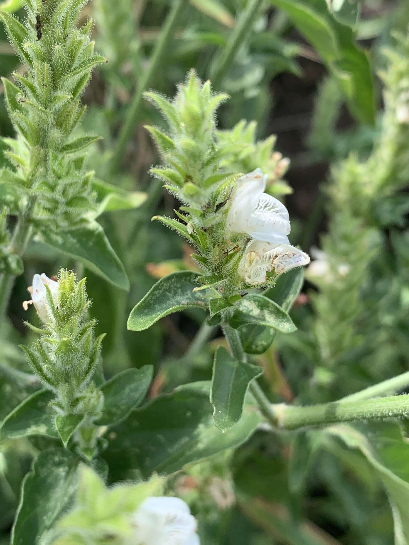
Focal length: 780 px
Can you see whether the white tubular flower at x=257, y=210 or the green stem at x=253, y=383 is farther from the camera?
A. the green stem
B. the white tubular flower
A

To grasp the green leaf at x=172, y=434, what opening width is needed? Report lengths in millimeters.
19 mm

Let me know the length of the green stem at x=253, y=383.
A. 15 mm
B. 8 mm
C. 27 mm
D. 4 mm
C

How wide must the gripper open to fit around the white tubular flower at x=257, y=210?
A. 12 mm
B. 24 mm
A

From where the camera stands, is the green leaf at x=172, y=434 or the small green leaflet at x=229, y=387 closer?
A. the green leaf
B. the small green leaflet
B

